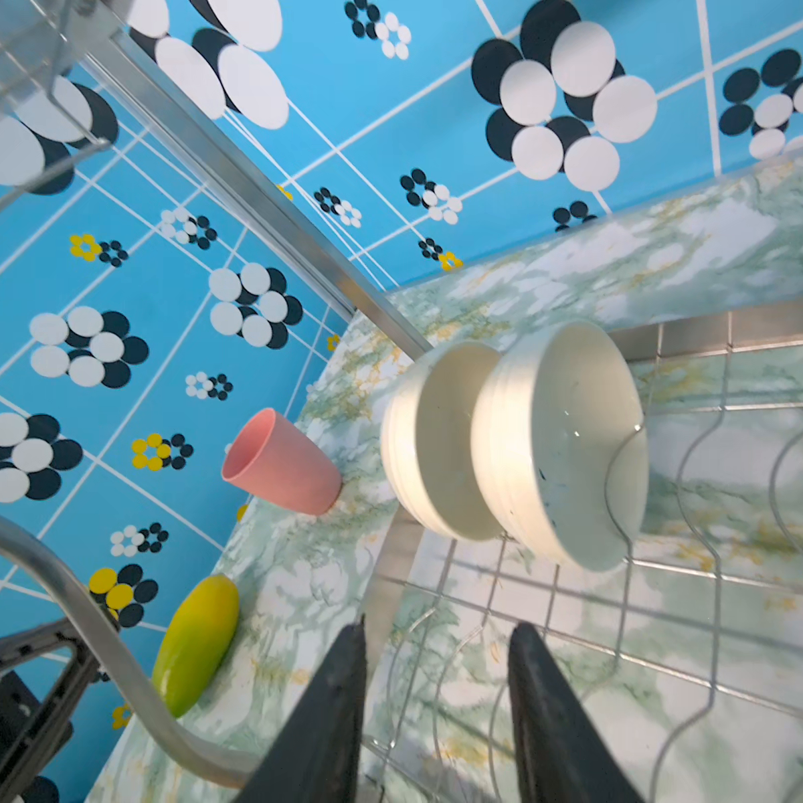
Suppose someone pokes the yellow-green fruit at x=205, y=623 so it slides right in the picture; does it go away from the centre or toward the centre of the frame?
toward the centre

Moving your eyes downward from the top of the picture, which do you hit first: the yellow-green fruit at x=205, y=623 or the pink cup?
the pink cup

